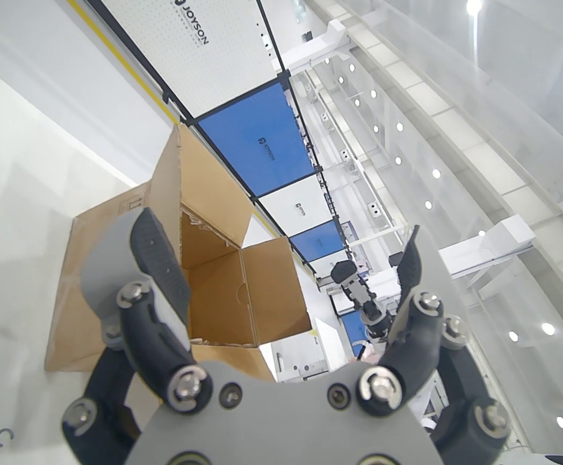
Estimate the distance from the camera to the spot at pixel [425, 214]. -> about 6.31 metres
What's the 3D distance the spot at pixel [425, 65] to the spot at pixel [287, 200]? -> about 4.35 metres
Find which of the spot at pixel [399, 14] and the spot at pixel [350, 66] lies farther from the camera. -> the spot at pixel [350, 66]
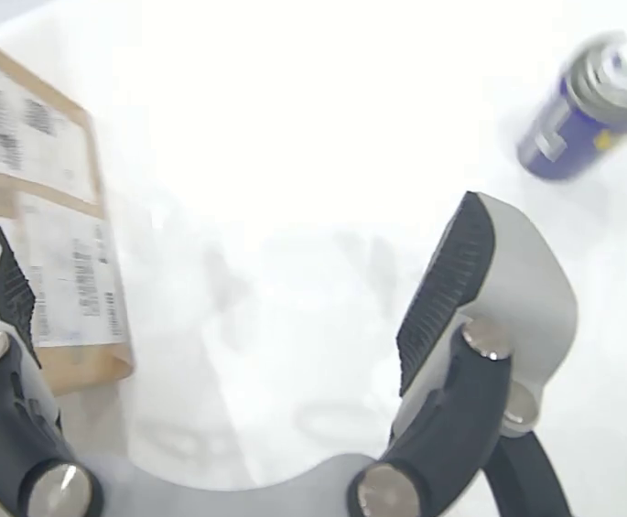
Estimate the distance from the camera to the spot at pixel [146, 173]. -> about 0.35 metres
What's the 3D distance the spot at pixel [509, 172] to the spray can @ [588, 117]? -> about 0.09 metres
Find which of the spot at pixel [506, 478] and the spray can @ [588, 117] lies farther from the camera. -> the spray can @ [588, 117]
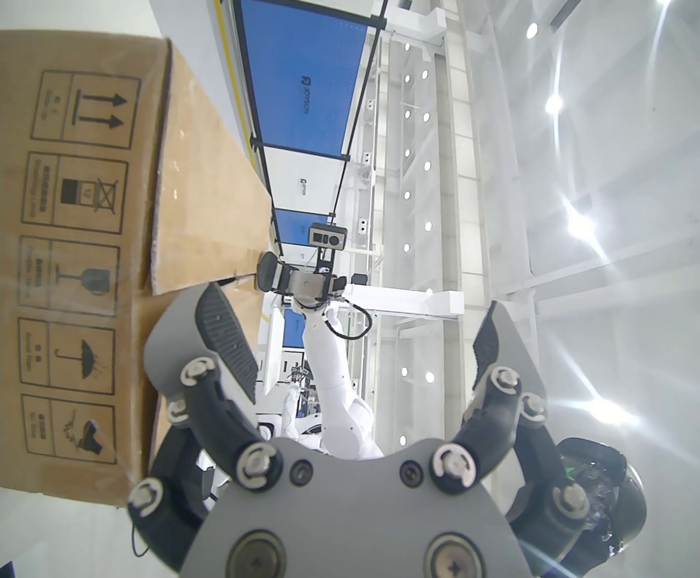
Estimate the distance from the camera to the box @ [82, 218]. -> about 0.07 metres
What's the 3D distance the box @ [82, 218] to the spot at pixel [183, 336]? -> about 0.05 metres
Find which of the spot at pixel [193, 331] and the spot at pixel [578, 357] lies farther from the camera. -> the spot at pixel [578, 357]
